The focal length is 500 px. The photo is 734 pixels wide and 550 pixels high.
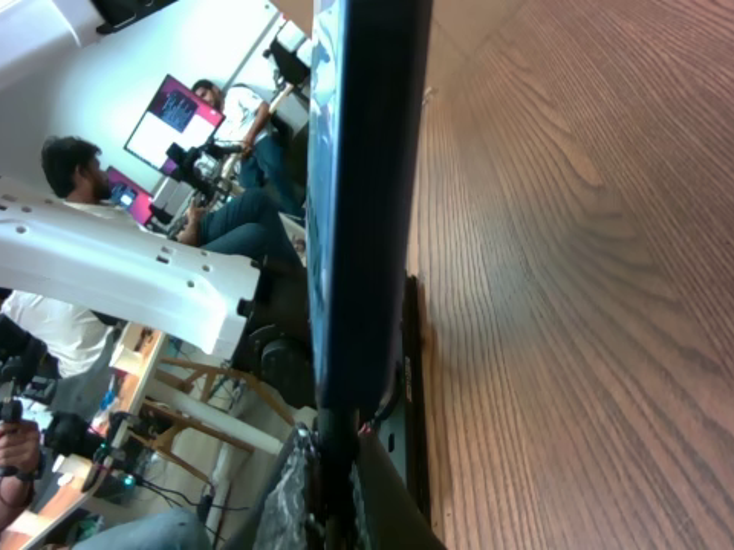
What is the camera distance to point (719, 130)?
1.120 feet

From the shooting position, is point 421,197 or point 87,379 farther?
point 87,379

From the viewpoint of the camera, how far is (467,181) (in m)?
0.566

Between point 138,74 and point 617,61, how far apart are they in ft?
11.409

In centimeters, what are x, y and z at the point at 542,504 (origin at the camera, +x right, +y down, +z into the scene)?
(10.2, 13.4, 29.2)

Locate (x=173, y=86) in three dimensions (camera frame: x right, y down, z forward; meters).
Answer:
(-0.899, -0.877, 2.256)

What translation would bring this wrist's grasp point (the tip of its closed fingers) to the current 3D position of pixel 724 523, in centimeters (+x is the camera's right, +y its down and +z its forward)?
(16.2, 7.6, 13.0)

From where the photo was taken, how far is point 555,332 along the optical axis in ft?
1.160

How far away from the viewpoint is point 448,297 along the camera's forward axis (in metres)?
0.470

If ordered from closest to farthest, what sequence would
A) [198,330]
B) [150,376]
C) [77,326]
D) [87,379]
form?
[198,330]
[150,376]
[87,379]
[77,326]

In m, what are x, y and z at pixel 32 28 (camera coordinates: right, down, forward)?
(-0.153, -0.113, 0.218)

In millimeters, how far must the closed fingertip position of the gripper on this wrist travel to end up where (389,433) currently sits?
301

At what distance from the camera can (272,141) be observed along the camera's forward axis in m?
3.222

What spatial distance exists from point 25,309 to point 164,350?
959 mm

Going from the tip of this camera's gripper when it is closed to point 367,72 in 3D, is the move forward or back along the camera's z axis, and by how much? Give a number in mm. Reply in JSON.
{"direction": "back", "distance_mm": 52}

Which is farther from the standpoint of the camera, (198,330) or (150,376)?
(150,376)

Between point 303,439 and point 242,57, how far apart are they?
3719 mm

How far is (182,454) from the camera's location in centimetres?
287.6

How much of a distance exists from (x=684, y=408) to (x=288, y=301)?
242 millimetres

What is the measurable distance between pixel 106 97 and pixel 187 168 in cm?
161.5

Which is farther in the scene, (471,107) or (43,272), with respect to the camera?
(471,107)

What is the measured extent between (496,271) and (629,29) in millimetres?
280

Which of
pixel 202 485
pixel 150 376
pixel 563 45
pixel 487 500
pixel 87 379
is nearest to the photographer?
pixel 487 500

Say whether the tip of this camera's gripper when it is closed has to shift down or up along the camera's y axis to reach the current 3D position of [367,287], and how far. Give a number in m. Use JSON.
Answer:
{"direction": "up", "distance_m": 0.033}

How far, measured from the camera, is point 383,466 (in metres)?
0.076

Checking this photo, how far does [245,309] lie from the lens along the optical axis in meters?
0.335

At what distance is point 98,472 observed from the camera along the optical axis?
3.801ft
